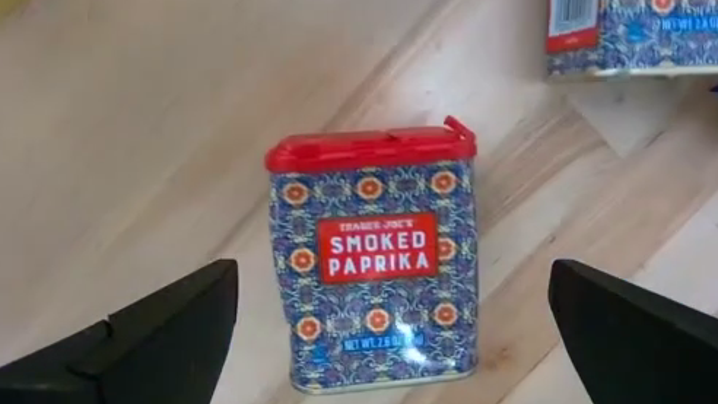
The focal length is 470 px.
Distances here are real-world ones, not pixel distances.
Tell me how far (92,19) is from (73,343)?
0.145 meters

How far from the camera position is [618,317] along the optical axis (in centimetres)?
8.4

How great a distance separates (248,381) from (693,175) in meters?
0.210

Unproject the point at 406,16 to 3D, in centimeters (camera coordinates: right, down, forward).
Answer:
(1.8, -7.0, 17.8)

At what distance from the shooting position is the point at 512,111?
189 mm

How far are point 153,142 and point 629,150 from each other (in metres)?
0.192

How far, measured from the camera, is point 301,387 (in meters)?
0.155

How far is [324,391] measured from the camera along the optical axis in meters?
0.155

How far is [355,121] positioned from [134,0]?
9.1 centimetres

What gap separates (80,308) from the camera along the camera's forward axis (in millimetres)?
189

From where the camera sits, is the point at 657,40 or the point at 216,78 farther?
the point at 216,78

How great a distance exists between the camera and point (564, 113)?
191mm

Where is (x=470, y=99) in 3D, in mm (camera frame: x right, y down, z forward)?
(44, -40, 187)

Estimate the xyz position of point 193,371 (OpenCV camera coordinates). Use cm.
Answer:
(-2.9, 3.0, 8.3)

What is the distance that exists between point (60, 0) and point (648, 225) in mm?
250

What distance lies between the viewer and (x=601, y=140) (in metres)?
0.195

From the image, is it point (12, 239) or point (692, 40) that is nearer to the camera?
point (692, 40)

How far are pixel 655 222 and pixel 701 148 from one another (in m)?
0.036

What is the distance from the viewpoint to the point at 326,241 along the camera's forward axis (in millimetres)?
149

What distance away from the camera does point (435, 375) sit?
0.157 metres

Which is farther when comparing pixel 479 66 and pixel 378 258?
pixel 479 66
